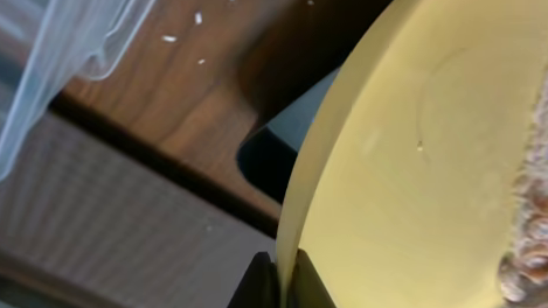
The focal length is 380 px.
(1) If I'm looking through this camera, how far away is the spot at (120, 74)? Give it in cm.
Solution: 24.3 centimetres
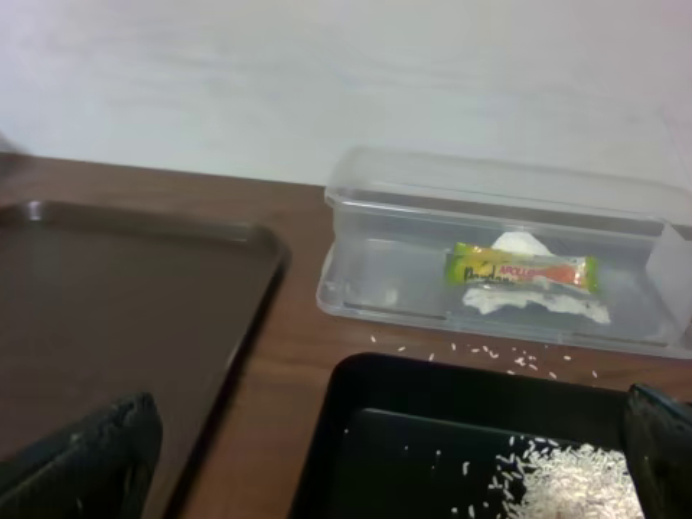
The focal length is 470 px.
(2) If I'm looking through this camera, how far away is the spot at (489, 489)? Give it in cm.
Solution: 26.0 centimetres
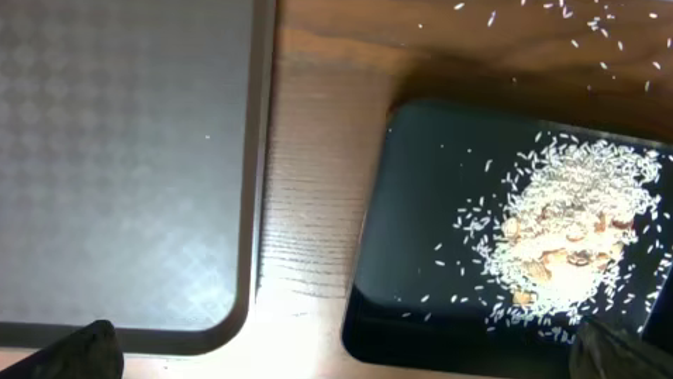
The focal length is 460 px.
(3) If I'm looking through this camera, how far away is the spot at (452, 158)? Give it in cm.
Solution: 31.9 centimetres
